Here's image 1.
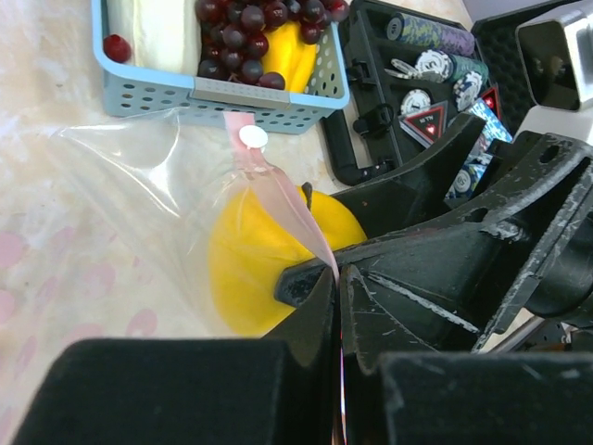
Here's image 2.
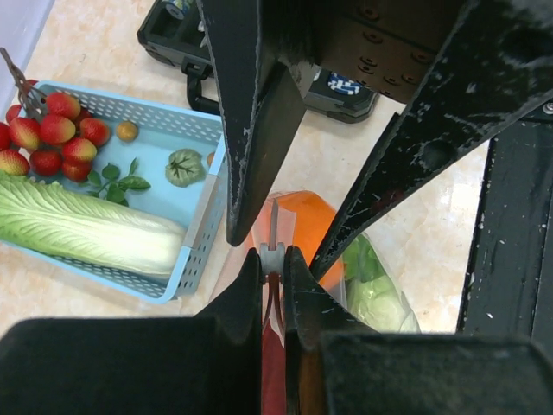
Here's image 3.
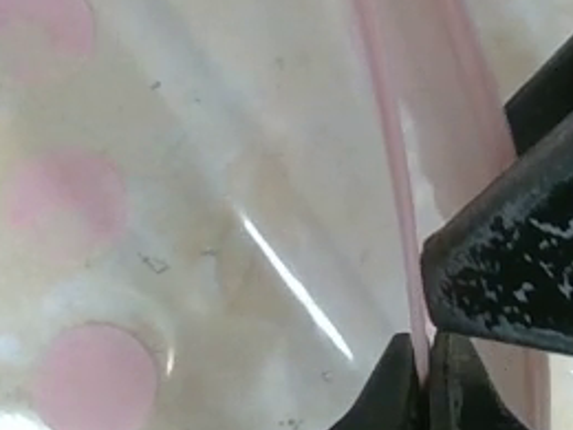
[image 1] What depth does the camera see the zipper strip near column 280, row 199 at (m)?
0.170

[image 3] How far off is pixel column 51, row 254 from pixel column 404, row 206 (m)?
0.079

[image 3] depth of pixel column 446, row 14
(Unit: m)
0.226

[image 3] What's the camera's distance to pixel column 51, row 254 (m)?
0.219

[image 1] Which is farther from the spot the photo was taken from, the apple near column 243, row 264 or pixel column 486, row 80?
pixel column 486, row 80

